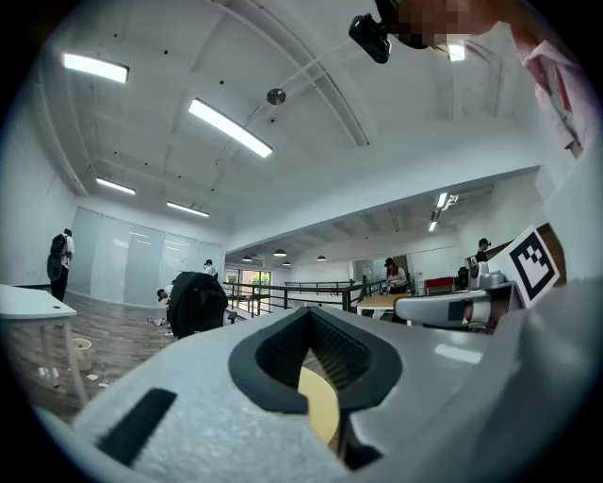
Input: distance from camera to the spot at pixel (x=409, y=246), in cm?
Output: 488.4 centimetres.
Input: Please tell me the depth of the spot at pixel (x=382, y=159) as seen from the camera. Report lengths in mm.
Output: 1893 millimetres.
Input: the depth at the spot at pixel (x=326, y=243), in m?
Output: 5.671 metres.
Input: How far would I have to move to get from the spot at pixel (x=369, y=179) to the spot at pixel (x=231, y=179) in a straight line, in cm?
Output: 309.7 centimetres.
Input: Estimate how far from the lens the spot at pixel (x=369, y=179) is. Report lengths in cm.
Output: 198.9 centimetres.
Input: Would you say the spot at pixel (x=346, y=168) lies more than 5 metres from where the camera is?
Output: No.
